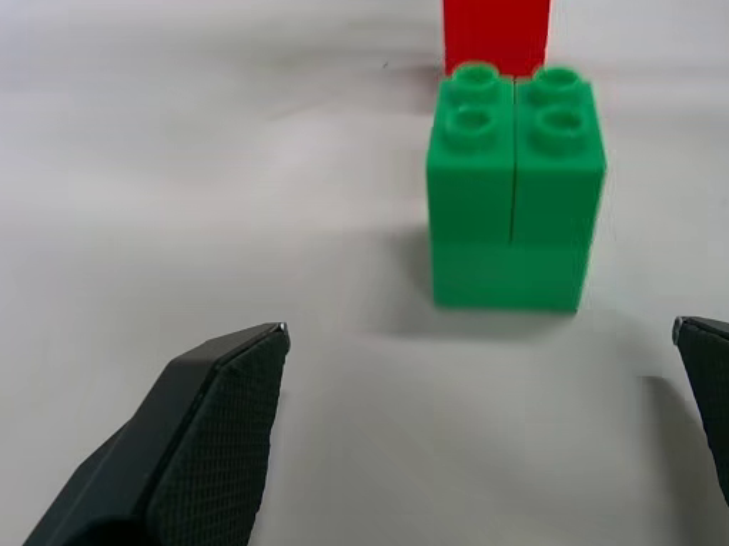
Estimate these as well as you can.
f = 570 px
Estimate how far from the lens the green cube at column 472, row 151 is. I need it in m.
approximately 0.099 metres
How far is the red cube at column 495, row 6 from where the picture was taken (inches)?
approximately 6.4 inches
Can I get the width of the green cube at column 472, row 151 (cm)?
approximately 1.5 centimetres
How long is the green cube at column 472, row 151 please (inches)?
approximately 1.4 inches
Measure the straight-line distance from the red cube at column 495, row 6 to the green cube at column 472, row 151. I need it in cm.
approximately 8.9 centimetres
